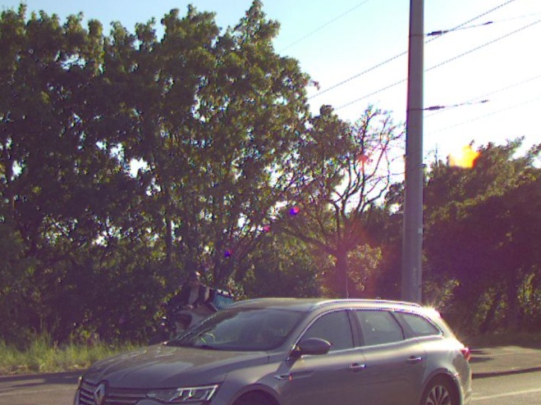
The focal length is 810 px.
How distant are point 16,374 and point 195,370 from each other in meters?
5.79

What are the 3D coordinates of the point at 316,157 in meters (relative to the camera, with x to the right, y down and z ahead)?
(1.07, -1.05, 20.81)

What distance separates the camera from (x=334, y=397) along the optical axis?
744 cm

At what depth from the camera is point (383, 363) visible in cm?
809

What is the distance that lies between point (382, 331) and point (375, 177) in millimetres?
12917

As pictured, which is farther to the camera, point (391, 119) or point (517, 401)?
point (391, 119)

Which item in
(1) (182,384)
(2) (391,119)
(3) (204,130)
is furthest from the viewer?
(3) (204,130)

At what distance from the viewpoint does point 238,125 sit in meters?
20.7

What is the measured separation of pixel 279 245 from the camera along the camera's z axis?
25.1m

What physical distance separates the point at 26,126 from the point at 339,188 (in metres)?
8.14

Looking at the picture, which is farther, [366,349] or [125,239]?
[125,239]

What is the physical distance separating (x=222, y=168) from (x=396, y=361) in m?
13.6

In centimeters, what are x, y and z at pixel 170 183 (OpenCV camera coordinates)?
(-281, -52, 2272)

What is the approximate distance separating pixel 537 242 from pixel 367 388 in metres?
18.7

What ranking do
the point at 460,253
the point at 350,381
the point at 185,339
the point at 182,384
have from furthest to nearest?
1. the point at 460,253
2. the point at 185,339
3. the point at 350,381
4. the point at 182,384

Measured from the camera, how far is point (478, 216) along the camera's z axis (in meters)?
24.5

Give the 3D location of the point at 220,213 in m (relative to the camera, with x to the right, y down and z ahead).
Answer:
(-1.36, 0.29, 21.70)

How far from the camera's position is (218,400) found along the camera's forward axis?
6559mm

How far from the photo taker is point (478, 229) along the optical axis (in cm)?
2444

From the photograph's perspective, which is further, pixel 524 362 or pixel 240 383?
pixel 524 362

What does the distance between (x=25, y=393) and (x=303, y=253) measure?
17407 millimetres

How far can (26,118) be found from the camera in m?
17.2

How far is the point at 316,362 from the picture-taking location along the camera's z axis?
7409 millimetres
